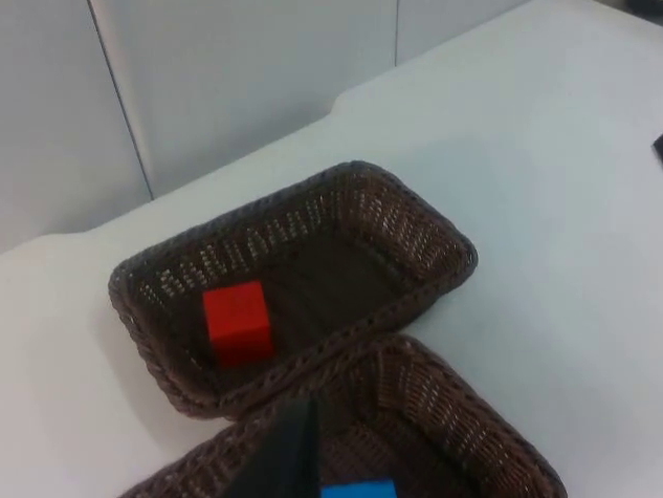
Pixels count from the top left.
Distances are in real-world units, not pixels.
How far is point (x=389, y=262) to point (x=635, y=238)?

25.8 cm.

what depth is point (x=389, y=262) at

63.5 cm.

Compute the depth of point (x=578, y=159) in camera coordinates.

76.0 cm.

